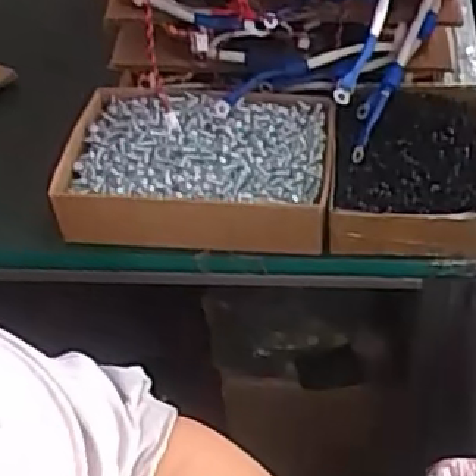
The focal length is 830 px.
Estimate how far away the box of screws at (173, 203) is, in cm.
67.5
